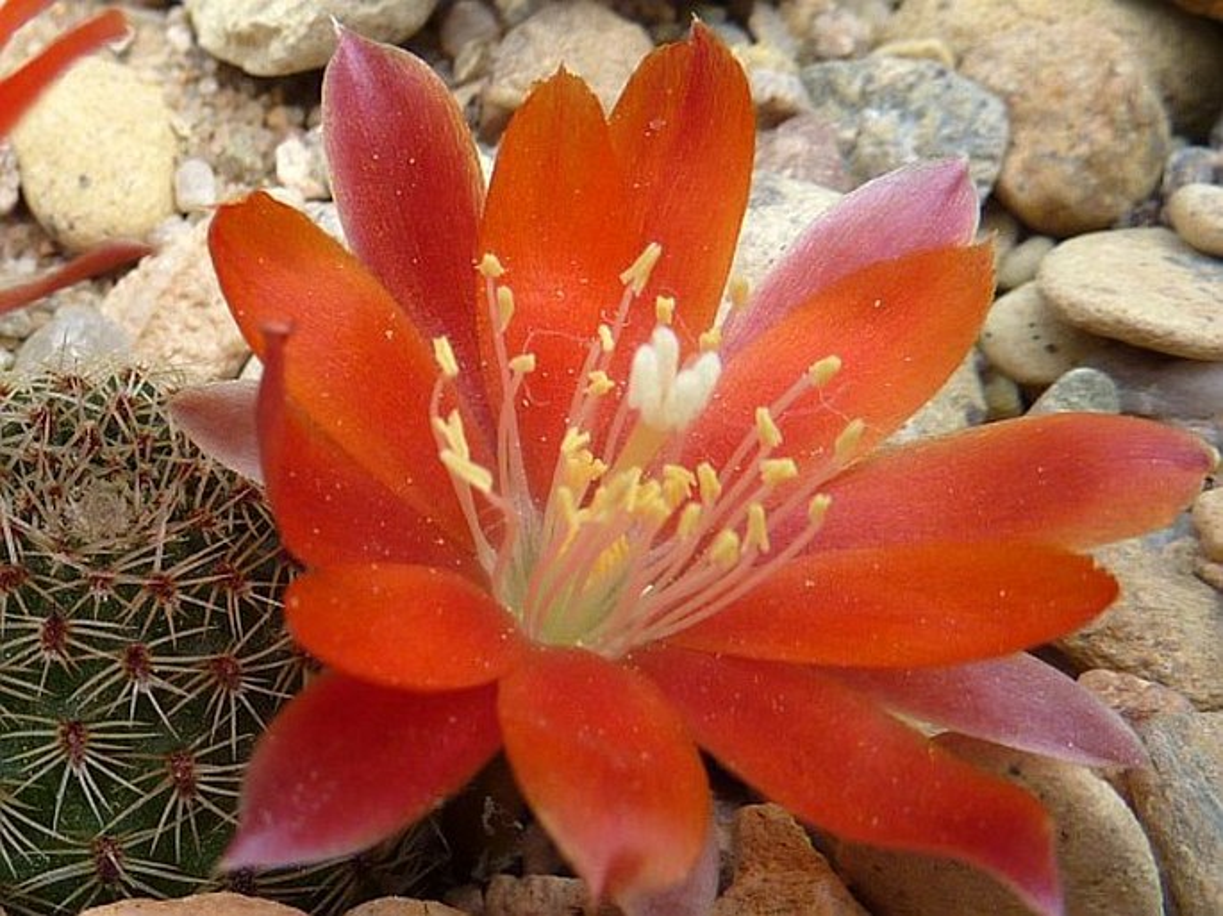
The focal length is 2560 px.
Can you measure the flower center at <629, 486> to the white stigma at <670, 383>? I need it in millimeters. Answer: The distance of the flower center at <629, 486> from the white stigma at <670, 383> is about 5 millimeters.
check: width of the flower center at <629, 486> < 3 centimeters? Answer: Yep
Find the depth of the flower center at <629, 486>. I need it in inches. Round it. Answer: Along the camera's viewing axis, the flower center at <629, 486> is 4 inches out.
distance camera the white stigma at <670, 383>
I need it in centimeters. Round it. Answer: The distance from the camera to the white stigma at <670, 383> is 11 centimeters.
